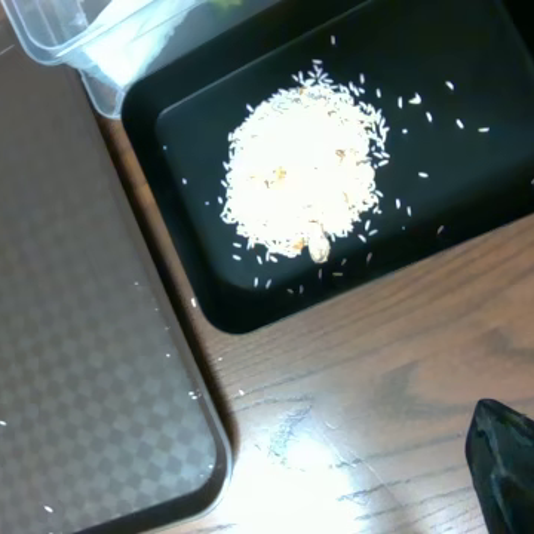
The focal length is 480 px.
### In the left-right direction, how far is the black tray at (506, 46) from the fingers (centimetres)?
Right by 18.2 centimetres.

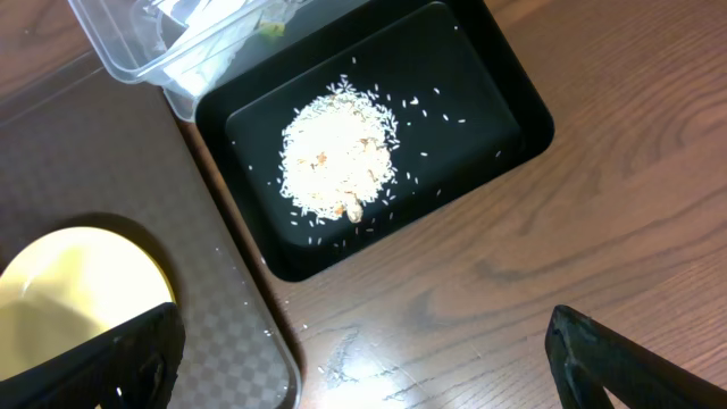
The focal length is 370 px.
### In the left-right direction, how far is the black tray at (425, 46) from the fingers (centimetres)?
Right by 6.0 centimetres.

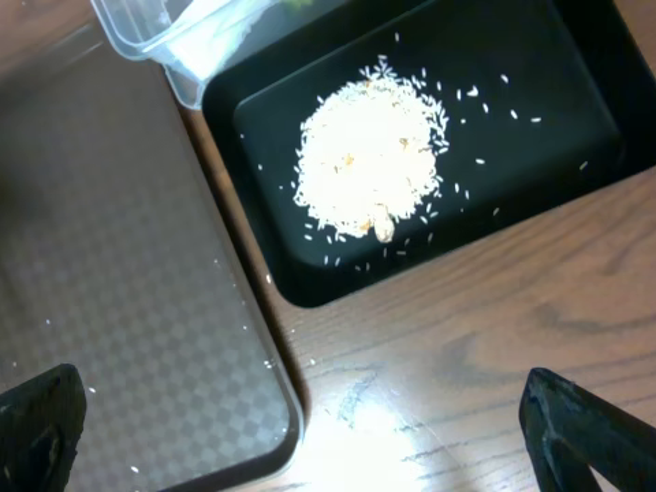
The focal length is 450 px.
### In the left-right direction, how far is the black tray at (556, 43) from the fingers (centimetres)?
Right by 18.2 centimetres.

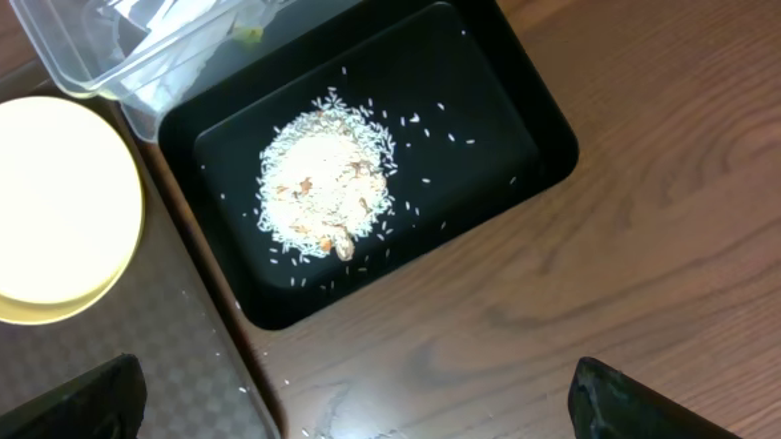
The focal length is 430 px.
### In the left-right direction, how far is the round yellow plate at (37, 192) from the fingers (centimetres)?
Left by 27.2 centimetres.

